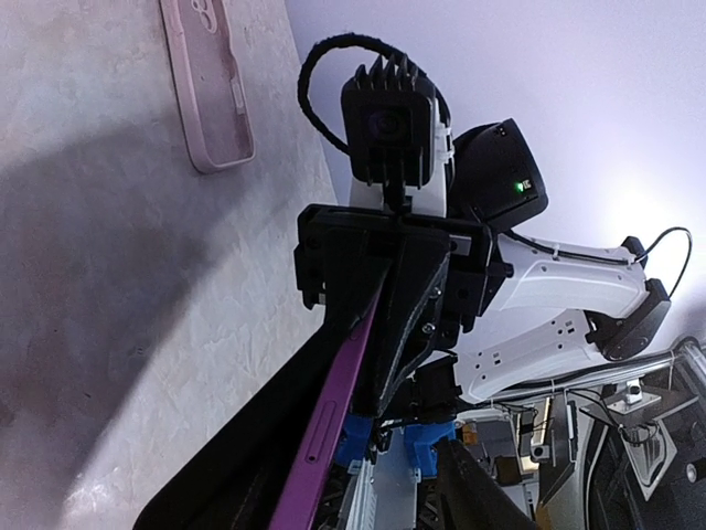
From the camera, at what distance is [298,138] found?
1.419ft

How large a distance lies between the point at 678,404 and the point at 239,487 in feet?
3.102

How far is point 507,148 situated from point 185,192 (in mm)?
202

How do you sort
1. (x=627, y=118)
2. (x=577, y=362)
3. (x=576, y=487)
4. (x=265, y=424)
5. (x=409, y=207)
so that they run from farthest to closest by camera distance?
(x=576, y=487), (x=627, y=118), (x=577, y=362), (x=409, y=207), (x=265, y=424)

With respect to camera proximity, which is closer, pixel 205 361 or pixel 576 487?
pixel 205 361

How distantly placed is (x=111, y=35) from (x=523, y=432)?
103.0 cm

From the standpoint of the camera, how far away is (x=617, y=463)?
359.0 cm

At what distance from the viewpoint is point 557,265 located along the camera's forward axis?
305mm

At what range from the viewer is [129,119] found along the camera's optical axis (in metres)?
0.164

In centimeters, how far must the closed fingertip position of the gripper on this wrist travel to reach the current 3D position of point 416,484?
99.1

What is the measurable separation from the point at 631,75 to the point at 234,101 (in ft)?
2.023

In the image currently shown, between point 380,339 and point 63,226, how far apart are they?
0.421 ft

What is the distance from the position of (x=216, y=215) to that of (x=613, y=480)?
212.44 inches

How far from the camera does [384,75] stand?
13.0 centimetres

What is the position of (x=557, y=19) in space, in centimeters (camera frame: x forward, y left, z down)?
(46.4, -31.6, -38.2)

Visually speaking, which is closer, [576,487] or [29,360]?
[29,360]

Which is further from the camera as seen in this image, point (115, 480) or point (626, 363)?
point (626, 363)

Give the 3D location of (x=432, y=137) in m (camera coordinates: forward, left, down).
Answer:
(0.144, -0.031, -0.050)

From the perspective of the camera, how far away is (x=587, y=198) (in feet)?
1.920

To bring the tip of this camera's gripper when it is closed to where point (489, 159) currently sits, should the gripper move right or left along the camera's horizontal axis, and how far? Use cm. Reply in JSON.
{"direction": "right", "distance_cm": 8.6}

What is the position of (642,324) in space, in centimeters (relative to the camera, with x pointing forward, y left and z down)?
(33.8, -31.1, 6.3)

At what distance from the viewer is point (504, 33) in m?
0.491

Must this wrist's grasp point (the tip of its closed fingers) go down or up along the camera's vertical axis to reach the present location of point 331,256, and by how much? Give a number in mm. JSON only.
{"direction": "up", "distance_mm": 55}

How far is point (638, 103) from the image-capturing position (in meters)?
0.495

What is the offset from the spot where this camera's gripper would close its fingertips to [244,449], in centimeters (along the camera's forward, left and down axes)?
(-2.5, 2.3, -1.5)

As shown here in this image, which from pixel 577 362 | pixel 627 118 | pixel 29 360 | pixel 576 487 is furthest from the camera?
pixel 576 487

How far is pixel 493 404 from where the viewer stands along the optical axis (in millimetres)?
809
